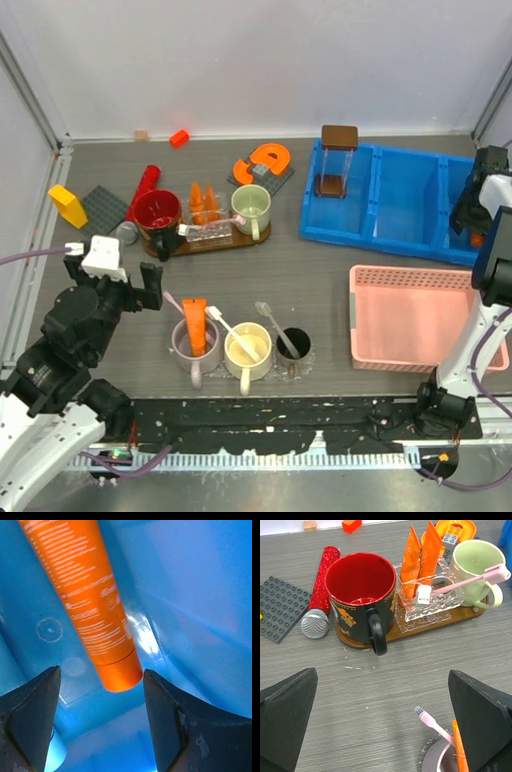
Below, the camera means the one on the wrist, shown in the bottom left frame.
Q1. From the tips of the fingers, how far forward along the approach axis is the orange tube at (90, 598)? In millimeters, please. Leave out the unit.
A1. 9

